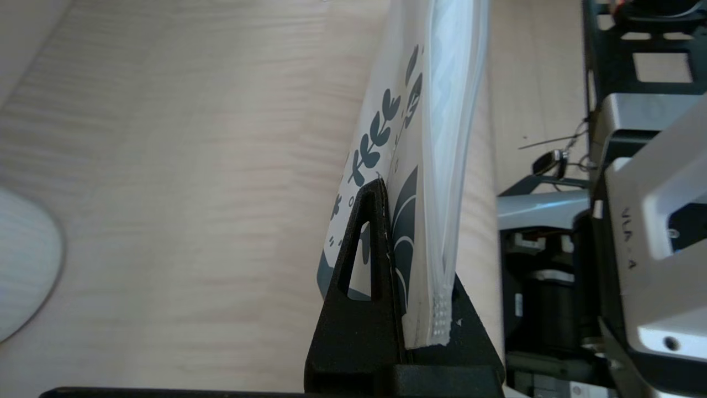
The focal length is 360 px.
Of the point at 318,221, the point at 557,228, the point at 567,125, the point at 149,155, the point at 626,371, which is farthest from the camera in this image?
the point at 567,125

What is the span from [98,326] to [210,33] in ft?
0.741

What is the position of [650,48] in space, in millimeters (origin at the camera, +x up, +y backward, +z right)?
(195, -445, 371)

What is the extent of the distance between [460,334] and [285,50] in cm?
25.7

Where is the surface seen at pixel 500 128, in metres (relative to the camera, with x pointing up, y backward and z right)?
(0.246, -1.156, 0.472)

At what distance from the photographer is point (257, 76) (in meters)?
0.264

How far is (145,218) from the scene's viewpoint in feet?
0.730

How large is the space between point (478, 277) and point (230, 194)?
0.156 metres

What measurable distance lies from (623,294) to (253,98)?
381 millimetres

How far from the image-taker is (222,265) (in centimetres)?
20.6

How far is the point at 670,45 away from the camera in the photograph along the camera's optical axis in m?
0.445

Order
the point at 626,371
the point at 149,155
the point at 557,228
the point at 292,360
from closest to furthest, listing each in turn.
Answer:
the point at 292,360
the point at 149,155
the point at 626,371
the point at 557,228

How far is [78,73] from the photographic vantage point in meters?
0.280

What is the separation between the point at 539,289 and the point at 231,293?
2.279ft

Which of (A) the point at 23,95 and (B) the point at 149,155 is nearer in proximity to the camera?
(B) the point at 149,155

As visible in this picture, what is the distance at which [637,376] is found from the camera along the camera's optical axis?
1.017 ft

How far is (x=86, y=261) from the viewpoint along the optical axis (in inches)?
8.40

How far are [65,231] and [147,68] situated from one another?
13.5 cm

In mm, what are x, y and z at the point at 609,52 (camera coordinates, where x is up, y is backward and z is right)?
(192, -449, 322)

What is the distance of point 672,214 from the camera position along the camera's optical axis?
37.0 centimetres

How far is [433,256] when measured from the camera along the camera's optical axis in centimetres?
7.5

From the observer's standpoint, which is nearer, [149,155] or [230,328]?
[230,328]

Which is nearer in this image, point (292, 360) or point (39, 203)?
point (292, 360)
